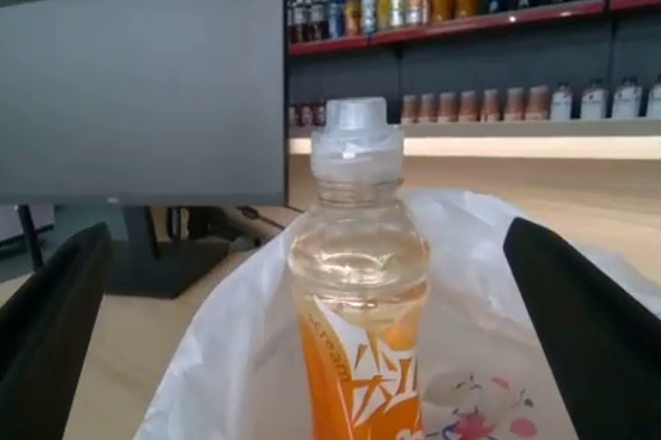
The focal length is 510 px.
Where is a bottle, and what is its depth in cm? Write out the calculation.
Pixel: (359, 255)
Edges: (296, 306), (424, 304)
Size in the image = √((424 - 296)² + (306 - 304)²) = 128 px
Actual size ≈ 5.8 cm
Distance from the camera = focal length · actual size / size in the image = 510 · 5.8 / 128 = 23.1 cm
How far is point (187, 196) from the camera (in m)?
0.652
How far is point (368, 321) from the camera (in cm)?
21.8
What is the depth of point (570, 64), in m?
1.686
